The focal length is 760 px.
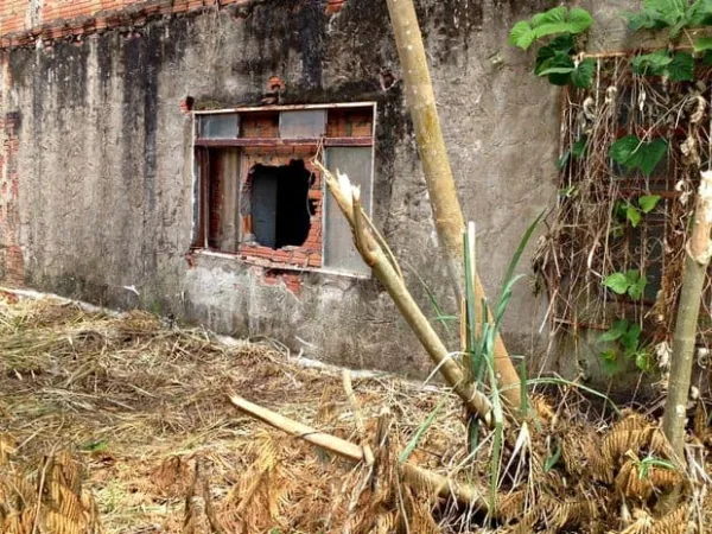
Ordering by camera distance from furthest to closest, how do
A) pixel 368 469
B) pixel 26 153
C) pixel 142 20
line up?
pixel 26 153, pixel 142 20, pixel 368 469

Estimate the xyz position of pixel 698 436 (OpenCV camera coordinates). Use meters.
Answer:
(1.74, 0.86, 3.89)

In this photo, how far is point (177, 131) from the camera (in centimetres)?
738

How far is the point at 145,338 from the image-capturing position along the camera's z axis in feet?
23.5

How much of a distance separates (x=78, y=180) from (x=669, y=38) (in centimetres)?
656

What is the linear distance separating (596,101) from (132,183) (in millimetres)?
5088

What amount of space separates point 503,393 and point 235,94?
447 centimetres

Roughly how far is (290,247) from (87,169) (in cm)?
316

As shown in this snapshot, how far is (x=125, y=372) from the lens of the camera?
6.32m

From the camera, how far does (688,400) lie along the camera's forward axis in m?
4.10

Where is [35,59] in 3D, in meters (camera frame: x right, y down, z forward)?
(-3.81, -2.46, 9.07)

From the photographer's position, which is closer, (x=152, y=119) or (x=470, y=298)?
(x=470, y=298)

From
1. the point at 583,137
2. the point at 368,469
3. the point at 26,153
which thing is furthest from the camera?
the point at 26,153

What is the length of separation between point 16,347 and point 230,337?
77.3 inches

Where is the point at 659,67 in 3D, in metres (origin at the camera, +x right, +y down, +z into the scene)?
(1.59, -1.05, 4.01)

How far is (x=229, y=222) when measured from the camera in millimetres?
7270

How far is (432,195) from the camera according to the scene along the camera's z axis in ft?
11.0

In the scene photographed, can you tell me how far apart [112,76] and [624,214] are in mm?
5752

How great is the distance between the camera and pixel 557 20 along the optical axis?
4.41 metres

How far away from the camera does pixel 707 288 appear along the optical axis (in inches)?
161

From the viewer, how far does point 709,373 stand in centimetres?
411

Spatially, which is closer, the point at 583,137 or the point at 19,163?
the point at 583,137
